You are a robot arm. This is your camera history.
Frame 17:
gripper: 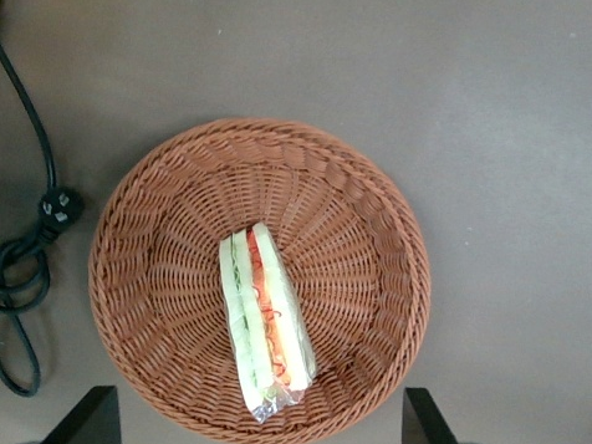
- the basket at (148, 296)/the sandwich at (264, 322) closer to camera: The sandwich
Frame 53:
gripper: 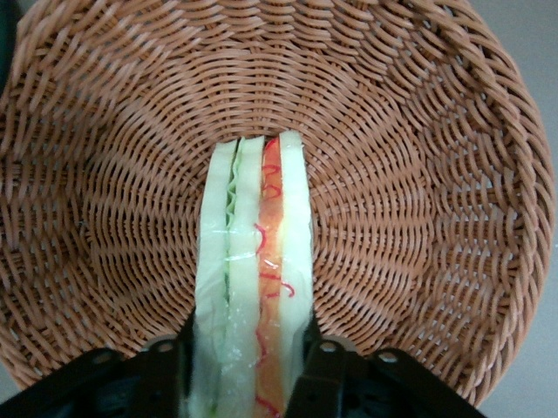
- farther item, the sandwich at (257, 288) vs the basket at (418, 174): The basket
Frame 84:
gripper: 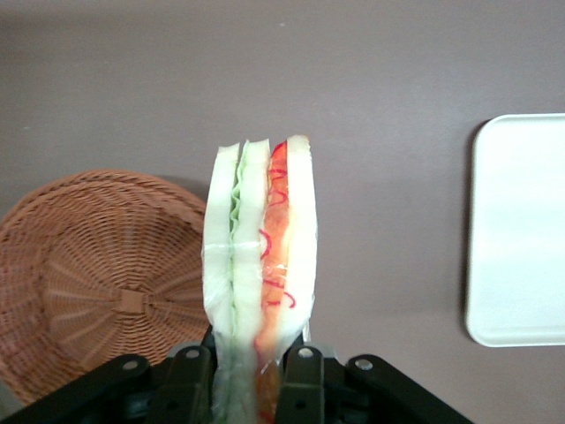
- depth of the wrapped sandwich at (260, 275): 0.124 metres
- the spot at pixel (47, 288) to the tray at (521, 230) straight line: 0.543 metres
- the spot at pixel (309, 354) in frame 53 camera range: 0.114 metres
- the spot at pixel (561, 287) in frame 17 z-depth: 0.446 metres
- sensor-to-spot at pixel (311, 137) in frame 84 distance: 0.378 metres
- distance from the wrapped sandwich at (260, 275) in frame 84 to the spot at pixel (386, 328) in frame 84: 0.331 metres
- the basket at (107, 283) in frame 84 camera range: 0.379 metres
